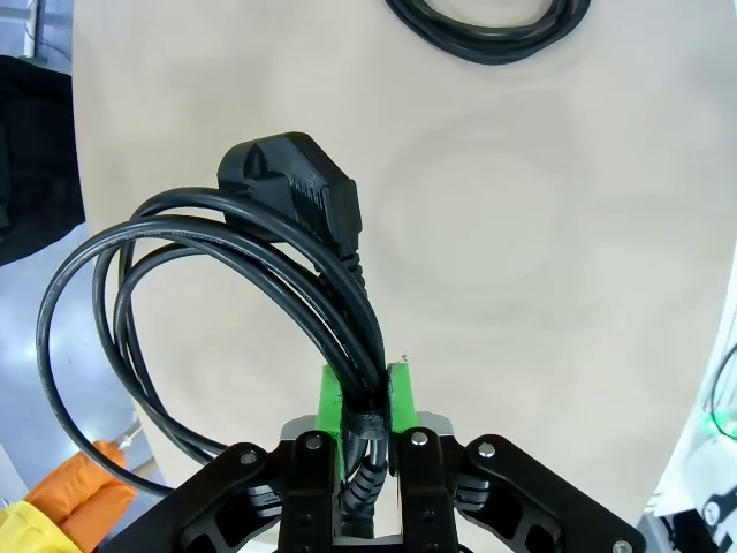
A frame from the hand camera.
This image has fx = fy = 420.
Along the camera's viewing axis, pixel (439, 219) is 0.297 meters out.
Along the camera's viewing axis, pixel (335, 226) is 0.116 meters out.
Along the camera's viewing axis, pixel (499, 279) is 0.305 meters out.
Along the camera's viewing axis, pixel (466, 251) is 0.302 meters out.
